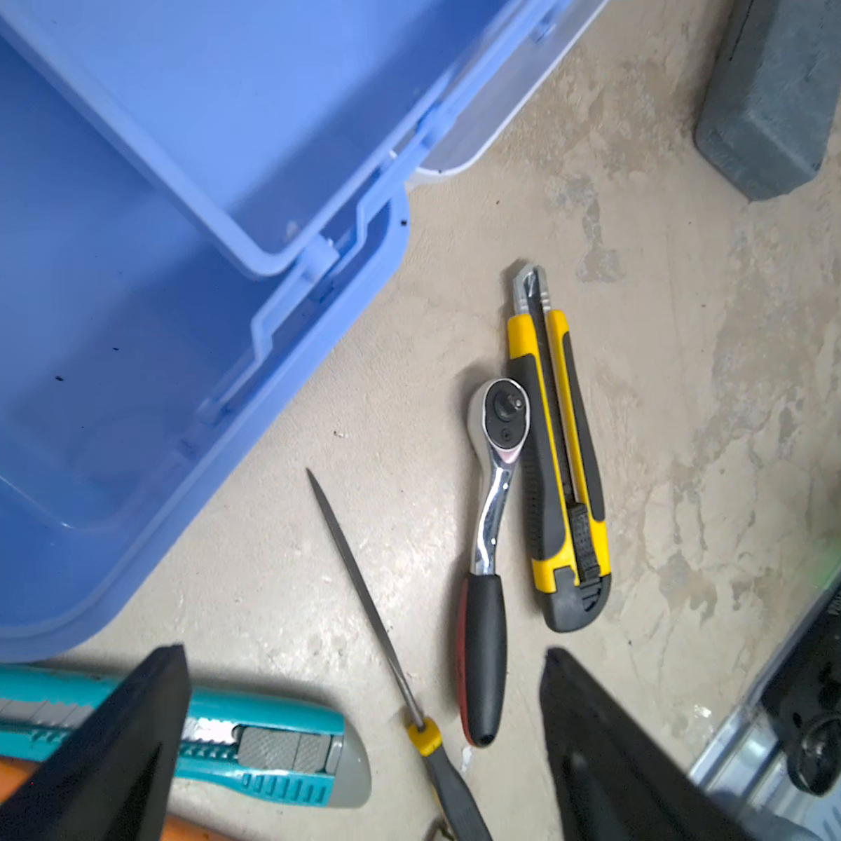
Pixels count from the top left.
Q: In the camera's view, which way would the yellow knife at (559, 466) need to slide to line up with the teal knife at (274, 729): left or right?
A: Left
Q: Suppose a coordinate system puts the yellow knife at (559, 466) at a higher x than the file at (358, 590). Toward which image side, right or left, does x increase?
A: Right
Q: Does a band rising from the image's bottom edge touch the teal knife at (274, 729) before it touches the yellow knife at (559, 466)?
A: Yes
